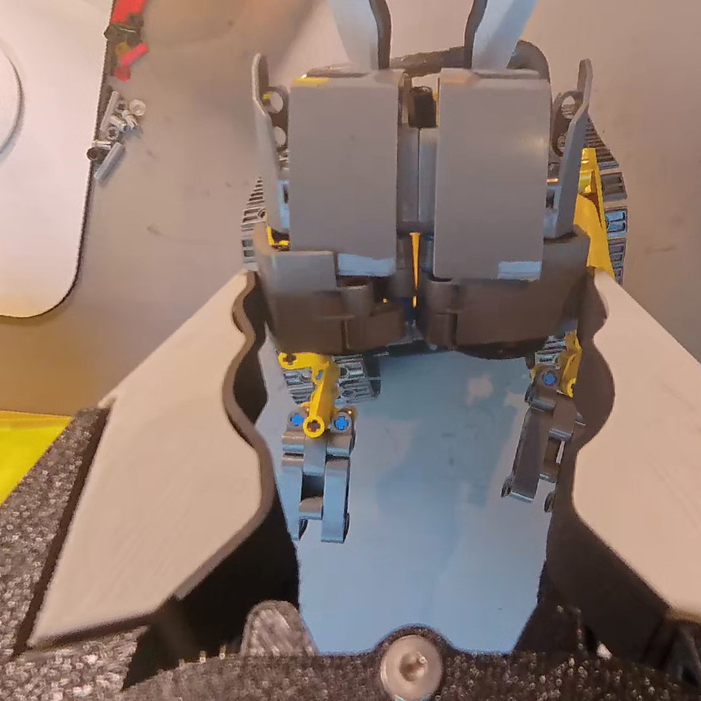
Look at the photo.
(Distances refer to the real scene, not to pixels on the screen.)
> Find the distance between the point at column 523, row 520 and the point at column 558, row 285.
19.2 centimeters
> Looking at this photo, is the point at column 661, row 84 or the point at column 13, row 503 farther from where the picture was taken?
the point at column 661, row 84
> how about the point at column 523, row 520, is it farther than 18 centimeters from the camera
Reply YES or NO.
YES
